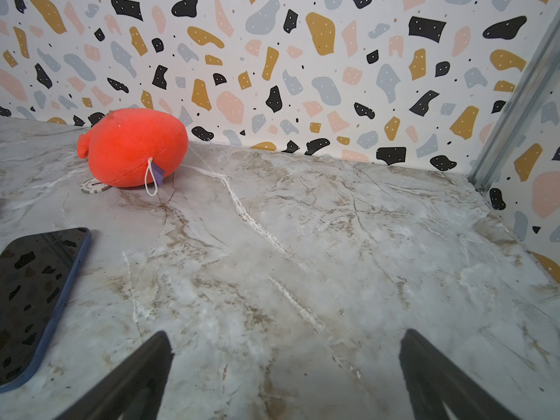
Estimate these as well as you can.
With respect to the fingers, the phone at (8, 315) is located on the left.
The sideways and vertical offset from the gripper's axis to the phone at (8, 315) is 22 cm to the left and 7 cm down.
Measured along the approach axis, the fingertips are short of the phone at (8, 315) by 7 cm.
